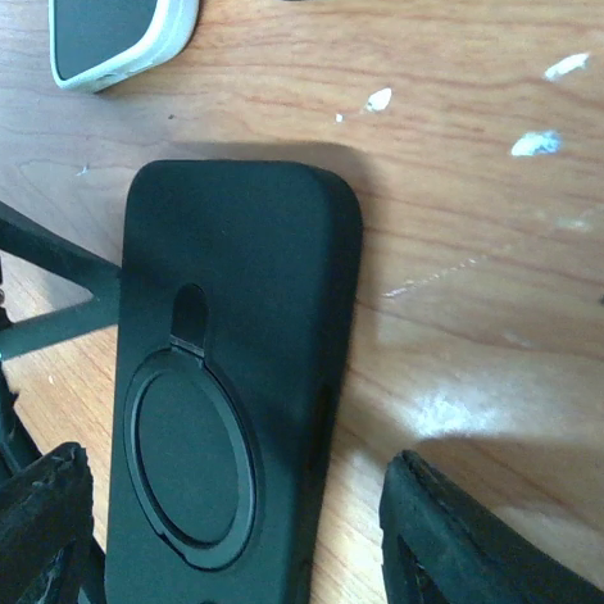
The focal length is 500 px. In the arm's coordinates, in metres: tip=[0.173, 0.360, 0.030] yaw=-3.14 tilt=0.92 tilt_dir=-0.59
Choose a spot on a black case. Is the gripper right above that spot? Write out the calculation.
Black case: at (241, 250)
Where the gripper would land: (287, 452)
Gap right in the image ≈ -0.011 m
Gap up in the image ≈ 0.042 m
Image right, in the arm's axes = (cos(yaw), sin(yaw)) = (cos(-3.14), sin(-3.14)) = (-1.000, -0.002)
Image up, in the arm's axes = (-sin(yaw), cos(yaw)) = (0.002, -1.000)
Move = gap right · image right + gap up · image up = -0.011 · (-1.000, -0.002) + 0.042 · (0.002, -1.000) = (0.011, -0.042) m
Target = tip + move = (0.173, 0.360) + (0.011, -0.042) = (0.184, 0.318) m
Length of the move = √(0.011² + (-0.042)²) = 0.043 m
Lined up (within 0.02 m)? 0.043 ≥ 0.02, so no
